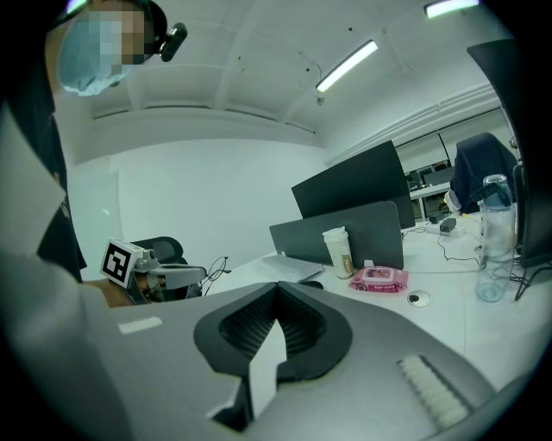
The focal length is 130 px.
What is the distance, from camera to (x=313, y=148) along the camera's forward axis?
3034 millimetres

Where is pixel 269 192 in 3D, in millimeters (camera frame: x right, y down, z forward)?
(-147, -434, 2117)

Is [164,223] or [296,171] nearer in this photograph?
[164,223]

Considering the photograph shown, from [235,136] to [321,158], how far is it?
6.931ft

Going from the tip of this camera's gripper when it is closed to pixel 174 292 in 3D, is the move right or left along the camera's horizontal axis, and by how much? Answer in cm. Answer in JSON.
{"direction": "left", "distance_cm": 20.8}

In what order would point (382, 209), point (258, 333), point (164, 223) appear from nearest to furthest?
point (258, 333)
point (382, 209)
point (164, 223)

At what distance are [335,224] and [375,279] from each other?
0.25 meters

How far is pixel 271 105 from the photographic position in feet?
7.89

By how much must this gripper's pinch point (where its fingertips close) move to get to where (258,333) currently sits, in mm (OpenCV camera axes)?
(-8, 32, -29)

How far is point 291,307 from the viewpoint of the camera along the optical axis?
0.274 feet

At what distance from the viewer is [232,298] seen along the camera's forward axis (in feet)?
0.25

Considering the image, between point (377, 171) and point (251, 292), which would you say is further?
point (377, 171)

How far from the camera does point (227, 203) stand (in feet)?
5.76

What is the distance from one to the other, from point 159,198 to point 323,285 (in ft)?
6.54

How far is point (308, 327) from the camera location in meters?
0.07

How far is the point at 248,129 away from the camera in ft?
7.40

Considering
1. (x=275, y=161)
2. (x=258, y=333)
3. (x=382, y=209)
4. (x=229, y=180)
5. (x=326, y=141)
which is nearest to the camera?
(x=258, y=333)

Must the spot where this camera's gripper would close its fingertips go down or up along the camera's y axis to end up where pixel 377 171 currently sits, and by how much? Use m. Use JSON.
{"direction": "up", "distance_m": 0.245}

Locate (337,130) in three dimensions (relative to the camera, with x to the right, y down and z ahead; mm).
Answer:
(1479, -2212, 2731)

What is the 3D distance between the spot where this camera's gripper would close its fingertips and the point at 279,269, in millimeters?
562

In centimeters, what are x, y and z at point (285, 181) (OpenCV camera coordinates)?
(12.1, -68.5, 232.4)

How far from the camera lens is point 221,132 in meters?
1.96

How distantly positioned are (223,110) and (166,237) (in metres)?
2.74

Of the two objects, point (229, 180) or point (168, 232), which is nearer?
point (168, 232)

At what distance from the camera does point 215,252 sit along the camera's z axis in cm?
155.6

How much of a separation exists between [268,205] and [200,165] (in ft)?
3.95

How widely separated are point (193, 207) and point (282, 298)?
72.22 inches
